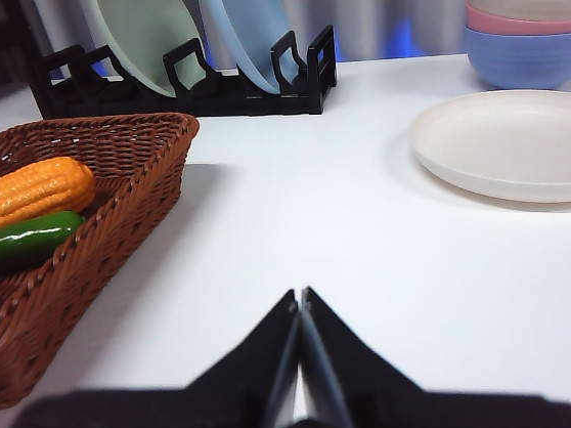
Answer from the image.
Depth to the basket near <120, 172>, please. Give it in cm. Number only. 44.5
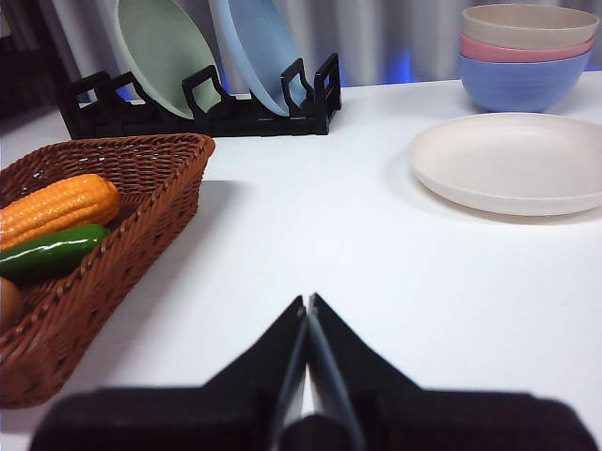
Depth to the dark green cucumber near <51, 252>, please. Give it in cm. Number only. 31.7
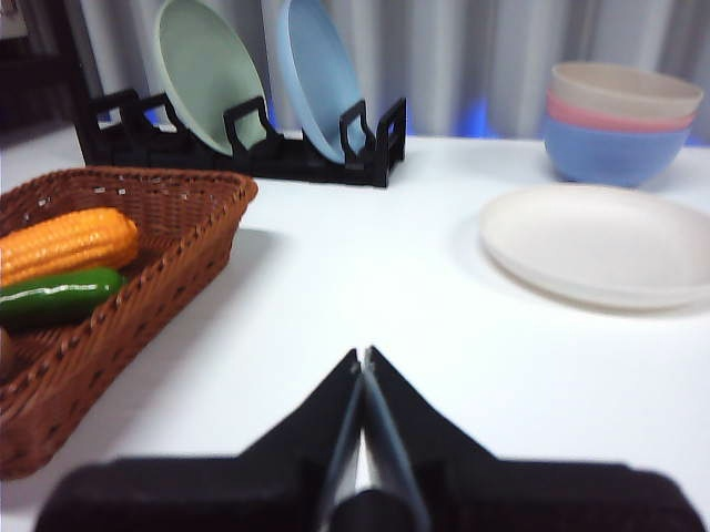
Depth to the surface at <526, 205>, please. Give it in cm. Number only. 48.6
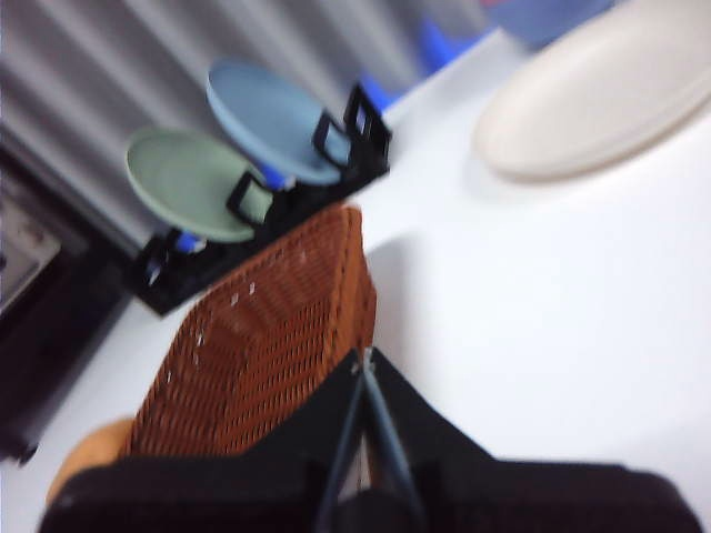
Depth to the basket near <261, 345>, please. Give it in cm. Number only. 45.0
